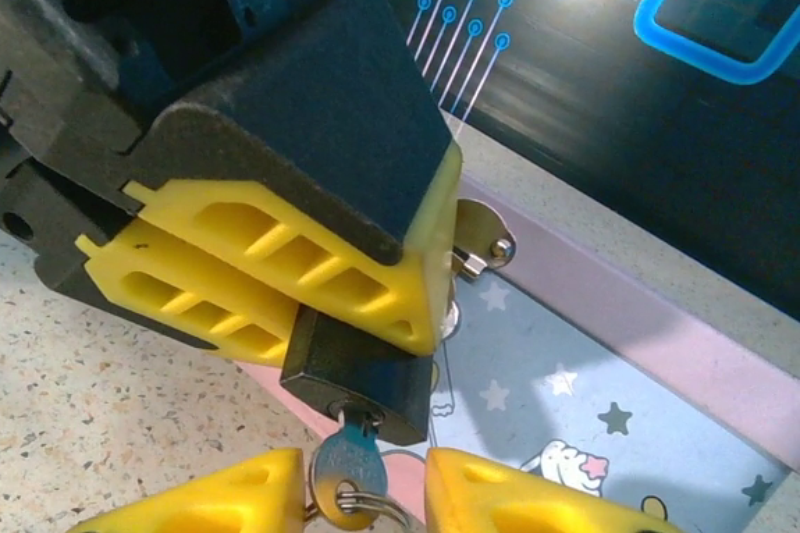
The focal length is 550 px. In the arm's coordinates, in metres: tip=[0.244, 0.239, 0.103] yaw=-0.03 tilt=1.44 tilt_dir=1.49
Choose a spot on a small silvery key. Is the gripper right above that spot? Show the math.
Small silvery key: pixel (349, 461)
Going straight down, the gripper lands at: (360, 483)
Offset right in the image ≈ -0.003 m
Offset up in the image ≈ 0.004 m
Image right, in the arm's axes = (cos(yaw), sin(yaw)) = (cos(-0.03), sin(-0.03)) = (1.000, -0.030)
Image up, in the arm's axes = (-sin(yaw), cos(yaw)) = (0.030, 1.000)
Move = offset right × image right + offset up × image up = -0.003 × (1.000, -0.030) + 0.004 × (0.030, 1.000) = (-0.003, 0.004) m
Target = tip + move = (0.244, 0.239) + (-0.003, 0.004) = (0.241, 0.243) m
Length of the move = √((-0.003)² + 0.004²) = 0.005 m
Lined up (within 0.02 m)? 0.005 < 0.02, so yes
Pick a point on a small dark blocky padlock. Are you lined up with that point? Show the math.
Small dark blocky padlock: pixel (358, 373)
Going straight down, the gripper lands at: (360, 483)
Offset right in the image ≈ -0.004 m
Offset up in the image ≈ 0.015 m
Image right, in the arm's axes = (cos(yaw), sin(yaw)) = (cos(-0.03), sin(-0.03)) = (1.000, -0.030)
Image up, in the arm's axes = (-sin(yaw), cos(yaw)) = (0.030, 1.000)
Move = offset right × image right + offset up × image up = -0.004 × (1.000, -0.030) + 0.015 × (0.030, 1.000) = (-0.004, 0.015) m
Target = tip + move = (0.244, 0.239) + (-0.004, 0.015) = (0.240, 0.254) m
Length of the move = √((-0.004)² + 0.015²) = 0.016 m
Lined up (within 0.02 m)? 0.016 < 0.02, so yes
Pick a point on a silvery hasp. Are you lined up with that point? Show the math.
Silvery hasp: pixel (480, 248)
Going straight down, the gripper lands at: (360, 483)
Offset right in the image ≈ 0.022 m
Offset up in the image ≈ 0.056 m
Image right, in the arm's axes = (cos(yaw), sin(yaw)) = (cos(-0.03), sin(-0.03)) = (1.000, -0.030)
Image up, in the arm's axes = (-sin(yaw), cos(yaw)) = (0.030, 1.000)
Move = offset right × image right + offset up × image up = 0.022 × (1.000, -0.030) + 0.056 × (0.030, 1.000) = (0.024, 0.055) m
Target = tip + move = (0.244, 0.239) + (0.024, 0.055) = (0.268, 0.294) m
Length of the move = √(0.024² + 0.055²) = 0.060 m
Lined up (within 0.02 m)? 0.060 ≥ 0.02, so no
